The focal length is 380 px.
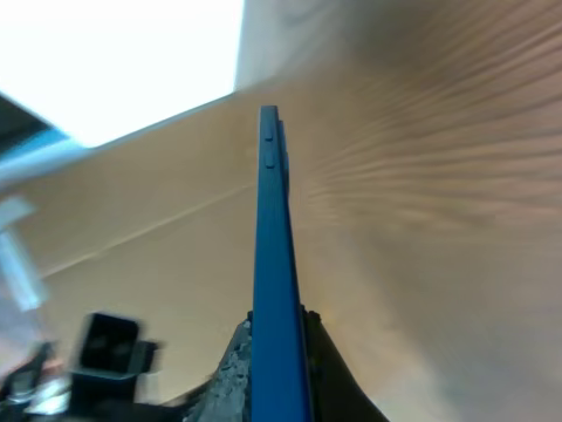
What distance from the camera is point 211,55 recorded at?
0.665 metres

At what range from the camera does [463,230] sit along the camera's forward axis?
27.7 centimetres

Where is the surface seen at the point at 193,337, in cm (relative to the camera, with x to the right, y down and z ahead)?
(-20.5, 29.6, 88.5)

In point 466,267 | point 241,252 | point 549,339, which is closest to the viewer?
point 549,339

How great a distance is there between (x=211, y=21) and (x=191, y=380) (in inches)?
29.96

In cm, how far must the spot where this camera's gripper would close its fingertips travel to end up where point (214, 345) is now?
86.3

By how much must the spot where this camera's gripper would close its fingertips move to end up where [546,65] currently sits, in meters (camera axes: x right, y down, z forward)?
(0.120, -0.098, 0.074)

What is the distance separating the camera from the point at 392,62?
27.1 centimetres

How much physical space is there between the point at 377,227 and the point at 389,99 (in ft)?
0.538

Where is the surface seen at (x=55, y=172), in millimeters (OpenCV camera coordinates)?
(-500, -85, 819)

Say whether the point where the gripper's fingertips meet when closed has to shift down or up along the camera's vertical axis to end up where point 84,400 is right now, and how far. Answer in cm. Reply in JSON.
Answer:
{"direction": "down", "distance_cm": 9.0}

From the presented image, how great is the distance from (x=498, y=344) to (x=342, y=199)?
0.790 ft

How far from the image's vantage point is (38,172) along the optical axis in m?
0.810

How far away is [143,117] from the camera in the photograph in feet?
2.690

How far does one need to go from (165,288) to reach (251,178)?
1.076 feet

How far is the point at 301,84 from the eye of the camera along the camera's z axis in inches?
17.76

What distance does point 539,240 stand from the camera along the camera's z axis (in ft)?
0.704

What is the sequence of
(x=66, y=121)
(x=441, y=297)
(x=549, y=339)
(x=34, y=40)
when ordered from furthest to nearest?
(x=66, y=121)
(x=34, y=40)
(x=441, y=297)
(x=549, y=339)

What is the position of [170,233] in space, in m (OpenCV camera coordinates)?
(-0.258, 0.053, 0.875)

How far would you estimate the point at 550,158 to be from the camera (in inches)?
7.36

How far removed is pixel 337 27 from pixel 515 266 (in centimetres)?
22.6

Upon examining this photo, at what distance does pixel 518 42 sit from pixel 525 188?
7.6 cm

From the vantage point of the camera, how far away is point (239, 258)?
911 mm

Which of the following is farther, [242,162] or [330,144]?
[242,162]

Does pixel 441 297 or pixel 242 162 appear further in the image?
pixel 242 162

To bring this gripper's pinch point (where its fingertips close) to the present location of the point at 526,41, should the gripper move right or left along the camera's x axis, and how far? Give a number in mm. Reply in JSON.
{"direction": "right", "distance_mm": 114}

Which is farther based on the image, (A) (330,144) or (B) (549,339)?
(A) (330,144)
